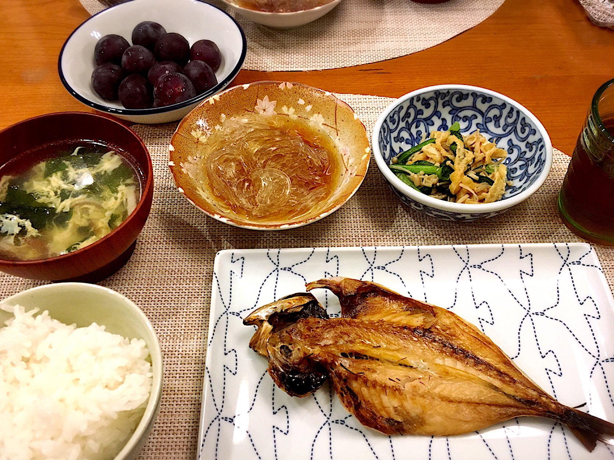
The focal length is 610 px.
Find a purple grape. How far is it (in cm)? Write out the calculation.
Pixel: (172, 89)
Edges: (153, 96), (191, 83)
Size in the image = √((191 - 153)² + (96 - 83)²) = 40 px
Physical size ≈ 3.1 cm
Depth = focal length × physical size / size in the image = 610 × 3.1 / 40 = 47.3 cm
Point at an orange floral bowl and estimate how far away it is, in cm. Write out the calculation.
Pixel: (264, 105)
Edges: (170, 155), (366, 136)
Size in the image = √((366 - 170)² + (155 - 136)²) = 197 px
Physical size ≈ 14.4 cm
Depth = focal length × physical size / size in the image = 610 × 14.4 / 197 = 44.6 cm
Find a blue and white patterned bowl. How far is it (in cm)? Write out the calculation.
Pixel: (471, 119)
Edges: (374, 127), (551, 157)
Size in the image = √((551 - 374)² + (157 - 127)²) = 180 px
Physical size ≈ 13.6 cm
Depth = focal length × physical size / size in the image = 610 × 13.6 / 180 = 46.1 cm
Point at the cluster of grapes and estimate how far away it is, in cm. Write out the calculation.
Pixel: (153, 67)
Edges: (94, 70), (220, 64)
Size in the image = √((220 - 94)² + (70 - 64)²) = 126 px
Physical size ≈ 10.1 cm
Depth = focal length × physical size / size in the image = 610 × 10.1 / 126 = 48.9 cm
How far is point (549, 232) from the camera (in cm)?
43.8
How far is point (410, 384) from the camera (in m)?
0.338
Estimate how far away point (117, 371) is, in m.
0.318
